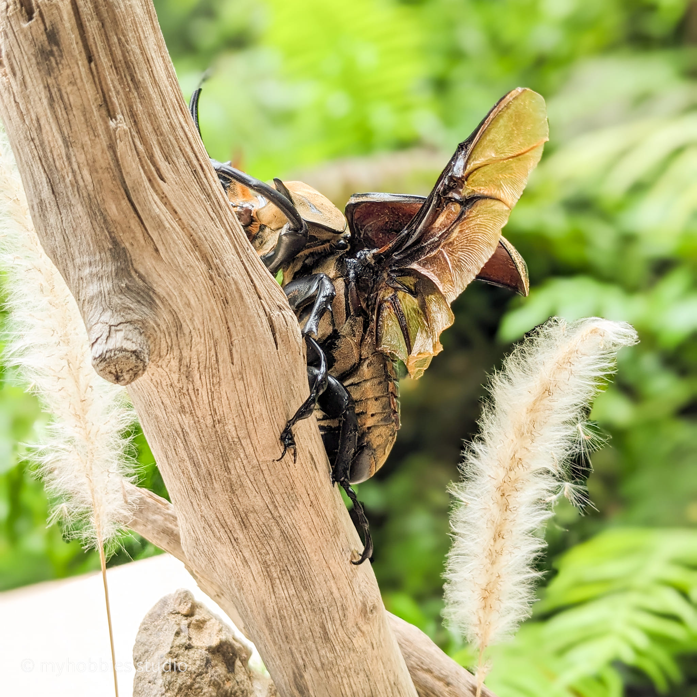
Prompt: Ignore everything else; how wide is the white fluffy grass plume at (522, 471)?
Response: Roughly 0.027 m

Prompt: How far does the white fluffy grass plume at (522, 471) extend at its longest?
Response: Roughly 0.088 m

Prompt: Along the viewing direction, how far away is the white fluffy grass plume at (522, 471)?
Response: Roughly 0.228 m

